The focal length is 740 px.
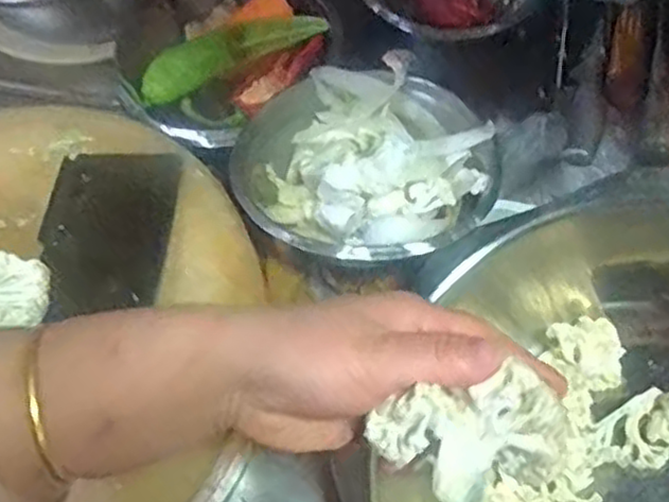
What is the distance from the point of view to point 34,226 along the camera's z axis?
0.597 metres

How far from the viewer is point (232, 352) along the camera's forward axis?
31.2 centimetres

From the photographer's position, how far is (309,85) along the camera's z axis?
618 millimetres

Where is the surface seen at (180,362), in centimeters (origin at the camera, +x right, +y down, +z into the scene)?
(-6.3, 4.6, 31.4)

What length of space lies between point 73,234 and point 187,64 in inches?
6.96

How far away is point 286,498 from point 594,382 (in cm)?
24.0

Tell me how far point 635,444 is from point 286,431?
0.932ft

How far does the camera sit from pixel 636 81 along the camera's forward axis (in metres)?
0.545

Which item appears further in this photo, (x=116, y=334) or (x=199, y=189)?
(x=199, y=189)

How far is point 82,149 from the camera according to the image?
2.049 ft

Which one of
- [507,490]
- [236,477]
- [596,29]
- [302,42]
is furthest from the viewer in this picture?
[302,42]

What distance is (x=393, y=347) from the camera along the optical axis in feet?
0.989

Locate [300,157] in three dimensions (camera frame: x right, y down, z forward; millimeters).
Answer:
(-27, -75, 599)

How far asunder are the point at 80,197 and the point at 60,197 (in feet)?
0.048

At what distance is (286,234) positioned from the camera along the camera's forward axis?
0.522 meters

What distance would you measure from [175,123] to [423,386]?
1.351ft

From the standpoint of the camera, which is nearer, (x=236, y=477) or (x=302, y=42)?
(x=236, y=477)

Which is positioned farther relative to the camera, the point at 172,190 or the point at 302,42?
the point at 302,42

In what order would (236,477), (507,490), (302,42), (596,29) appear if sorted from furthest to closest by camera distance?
(302,42) → (596,29) → (236,477) → (507,490)

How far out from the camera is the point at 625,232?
1.713ft

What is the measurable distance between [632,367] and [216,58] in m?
0.430

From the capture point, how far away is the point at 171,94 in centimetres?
66.4

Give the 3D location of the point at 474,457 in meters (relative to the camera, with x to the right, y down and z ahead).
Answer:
(0.059, 0.087, 0.309)
